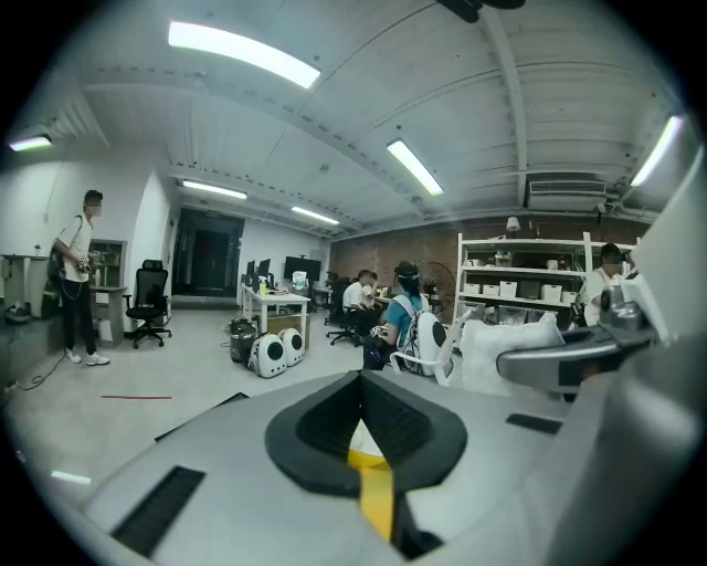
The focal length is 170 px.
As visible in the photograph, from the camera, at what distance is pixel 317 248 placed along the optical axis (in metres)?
5.261

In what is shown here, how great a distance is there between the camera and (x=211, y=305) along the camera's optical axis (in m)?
3.584

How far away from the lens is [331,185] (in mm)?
2899

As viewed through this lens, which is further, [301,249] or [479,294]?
[301,249]

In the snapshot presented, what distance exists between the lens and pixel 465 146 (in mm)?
1477

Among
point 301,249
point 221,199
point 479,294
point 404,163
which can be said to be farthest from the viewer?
point 301,249

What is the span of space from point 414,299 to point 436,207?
2.976 m

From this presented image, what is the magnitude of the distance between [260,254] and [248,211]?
118.5 cm

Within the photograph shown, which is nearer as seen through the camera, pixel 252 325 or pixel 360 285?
pixel 252 325

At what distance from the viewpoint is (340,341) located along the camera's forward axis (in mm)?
2801

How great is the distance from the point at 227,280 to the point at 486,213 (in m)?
6.183

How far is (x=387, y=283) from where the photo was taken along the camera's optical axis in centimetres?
407.1

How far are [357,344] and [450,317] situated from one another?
1865 mm

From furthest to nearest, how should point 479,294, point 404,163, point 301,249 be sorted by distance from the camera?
point 301,249, point 479,294, point 404,163

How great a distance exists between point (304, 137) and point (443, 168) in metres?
1.954

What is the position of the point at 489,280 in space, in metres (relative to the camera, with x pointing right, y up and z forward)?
(2.356, 0.083, 2.468)

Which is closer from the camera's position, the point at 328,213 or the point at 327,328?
the point at 327,328

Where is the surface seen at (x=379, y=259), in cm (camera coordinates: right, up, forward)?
(62.3, 67.7, 432.3)

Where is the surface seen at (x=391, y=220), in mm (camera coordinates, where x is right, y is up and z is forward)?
(911, 1641, 4032)

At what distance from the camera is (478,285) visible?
7.321 ft

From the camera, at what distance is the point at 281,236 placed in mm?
4491

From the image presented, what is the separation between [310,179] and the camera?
273.7cm

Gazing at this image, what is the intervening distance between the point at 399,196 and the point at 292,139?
194.9 cm
